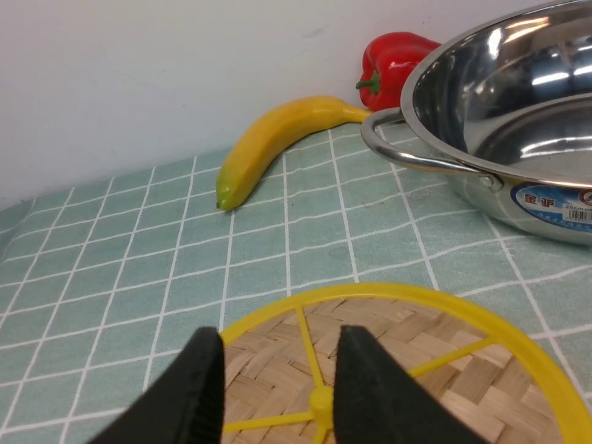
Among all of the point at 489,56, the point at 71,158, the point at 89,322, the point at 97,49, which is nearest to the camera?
the point at 89,322

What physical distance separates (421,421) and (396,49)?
0.450m

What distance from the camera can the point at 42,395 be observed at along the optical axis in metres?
0.352

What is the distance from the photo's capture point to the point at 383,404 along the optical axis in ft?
0.278

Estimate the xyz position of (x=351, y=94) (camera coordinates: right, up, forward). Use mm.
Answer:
(55, 128, 561)

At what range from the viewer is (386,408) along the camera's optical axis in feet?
0.274

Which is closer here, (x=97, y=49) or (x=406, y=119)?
(x=406, y=119)

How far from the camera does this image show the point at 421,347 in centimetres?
28.9

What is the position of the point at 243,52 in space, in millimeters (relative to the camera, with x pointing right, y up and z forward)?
(-49, 160, 526)

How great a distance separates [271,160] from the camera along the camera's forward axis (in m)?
0.507

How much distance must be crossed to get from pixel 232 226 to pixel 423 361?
0.216 m

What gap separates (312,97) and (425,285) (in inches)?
10.36

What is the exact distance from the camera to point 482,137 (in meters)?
0.446

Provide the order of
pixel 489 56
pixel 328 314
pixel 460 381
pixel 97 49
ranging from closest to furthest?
pixel 460 381 → pixel 328 314 → pixel 489 56 → pixel 97 49

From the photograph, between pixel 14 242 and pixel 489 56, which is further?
pixel 14 242

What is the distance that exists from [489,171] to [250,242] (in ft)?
0.619

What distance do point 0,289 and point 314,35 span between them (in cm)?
36.0

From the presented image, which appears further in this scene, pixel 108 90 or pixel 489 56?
pixel 108 90

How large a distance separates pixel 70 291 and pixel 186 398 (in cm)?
38.9

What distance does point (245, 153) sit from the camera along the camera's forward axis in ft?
1.584

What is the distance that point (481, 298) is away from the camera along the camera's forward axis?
326 millimetres

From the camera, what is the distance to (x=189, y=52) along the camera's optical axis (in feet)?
1.709

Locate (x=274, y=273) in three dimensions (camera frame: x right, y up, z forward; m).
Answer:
(-0.015, -0.036, 0.391)
